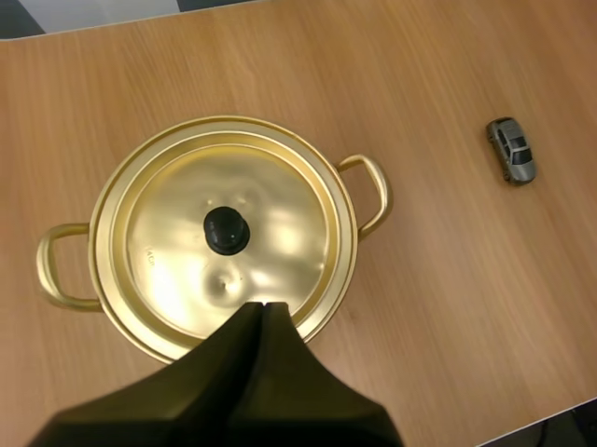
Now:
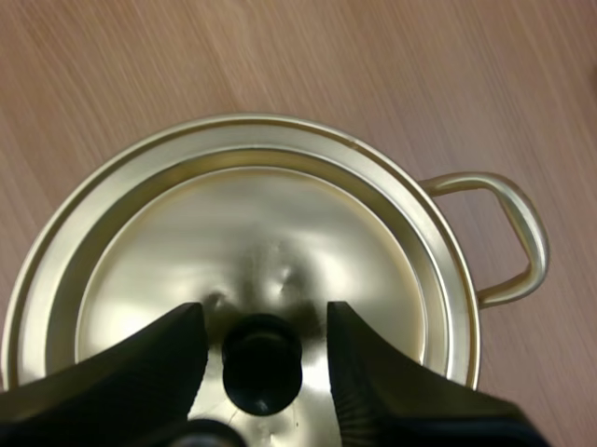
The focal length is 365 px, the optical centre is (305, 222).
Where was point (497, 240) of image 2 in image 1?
[405, 228]
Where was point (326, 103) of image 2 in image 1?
[297, 131]
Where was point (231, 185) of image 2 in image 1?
[226, 152]
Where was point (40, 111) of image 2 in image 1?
[123, 118]
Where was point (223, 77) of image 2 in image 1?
[235, 110]
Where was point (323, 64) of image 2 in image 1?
[298, 109]
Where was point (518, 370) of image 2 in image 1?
[415, 320]
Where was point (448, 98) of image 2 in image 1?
[377, 136]
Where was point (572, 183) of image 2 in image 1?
[461, 197]
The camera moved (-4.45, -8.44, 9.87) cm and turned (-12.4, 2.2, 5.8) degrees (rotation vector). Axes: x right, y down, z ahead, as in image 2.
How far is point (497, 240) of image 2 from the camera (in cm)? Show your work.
Same point in image 1: (405, 228)
Lens distortion: small
Without the rotation = (405, 228) rotated by (12.4, -2.2, -5.8) degrees = (388, 139)
Parallax in x = 388 - 497 = -109 px
Pixels from centre = 388 - 305 = 83 px
Depth = (focal length * move right - pixels from centre * move ahead) / parallax = (365 * (-4.45) - 83 * 9.87) / (-109) = (-1624.25 - 819.21) / (-109) = -2443.46 / (-109) = 22.4 cm
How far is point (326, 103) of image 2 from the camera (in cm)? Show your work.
Same point in image 1: (297, 131)
Lens distortion: small
Without the rotation = (297, 131) rotated by (12.4, -2.2, -5.8) degrees = (267, 43)
Parallax in y = 43 - 103 = -60 px
Pixels from centre = 43 - 222 = -179 px
Depth = (focal length * move down - pixels from centre * move ahead) / parallax = (365 * (-8.44) - (-179) * 9.87) / (-60) = (-3080.6 - (-1766.73)) / (-60) = -1313.87 / (-60) = 21.9 cm
